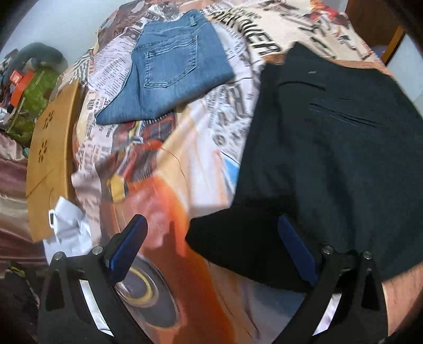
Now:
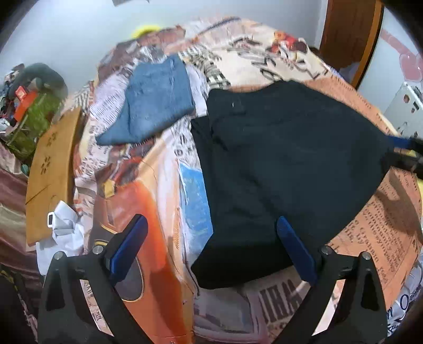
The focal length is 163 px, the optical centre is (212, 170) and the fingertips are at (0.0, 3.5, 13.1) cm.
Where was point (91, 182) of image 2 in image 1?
[92, 180]
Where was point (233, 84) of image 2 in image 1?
[283, 49]
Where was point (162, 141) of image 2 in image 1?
[189, 120]
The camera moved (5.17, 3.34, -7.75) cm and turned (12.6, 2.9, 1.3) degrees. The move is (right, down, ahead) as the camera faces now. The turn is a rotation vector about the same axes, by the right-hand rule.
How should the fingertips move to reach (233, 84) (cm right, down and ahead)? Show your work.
In image 1: (283, 49)
Lens distortion: too large to triangulate
Estimated depth ≈ 29.2 cm
Right of the camera ≈ 4.1 cm
Down from the camera ≈ -17.2 cm
From the fingertips = (right, down, depth) − fingertips = (4.1, -17.2, 29.2) − (0.0, 3.5, 13.1) = (4.1, -20.7, 16.1) cm
Would the fingertips close on that exact spot? no
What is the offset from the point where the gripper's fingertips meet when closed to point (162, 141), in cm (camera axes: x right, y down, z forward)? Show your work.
In image 1: (189, 120)
Lens distortion: too large to triangulate
Estimated depth ≈ 28.3 cm
Right of the camera ≈ -9.1 cm
Down from the camera ≈ -5.2 cm
From the fingertips = (right, down, depth) − fingertips = (-9.1, -5.2, 28.3) − (0.0, 3.5, 13.1) = (-9.1, -8.7, 15.2) cm
Would the fingertips close on that exact spot? no
